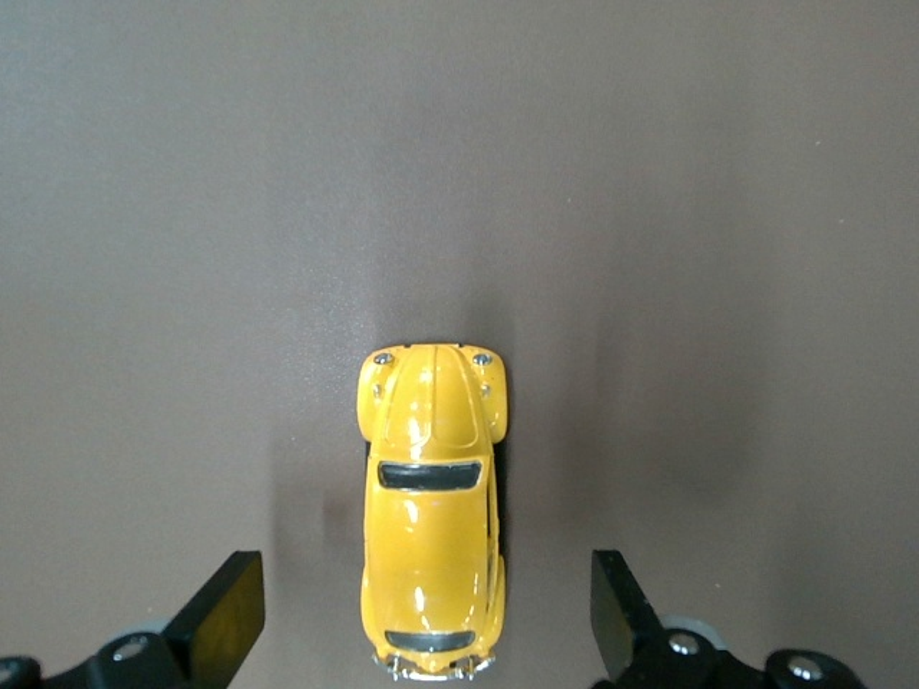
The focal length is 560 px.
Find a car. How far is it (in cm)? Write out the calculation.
Position in the image: (432, 401)
Edges: (365, 511), (497, 511)
Apparent size = 497 - 365 = 132 px
Actual size ≈ 3.9 cm
Distance from the camera = focal length × actual size / apparent size = 560 × 3.9 / 132 = 16.5 cm
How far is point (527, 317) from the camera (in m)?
0.187
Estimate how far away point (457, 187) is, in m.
0.186
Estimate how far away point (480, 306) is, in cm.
18.7
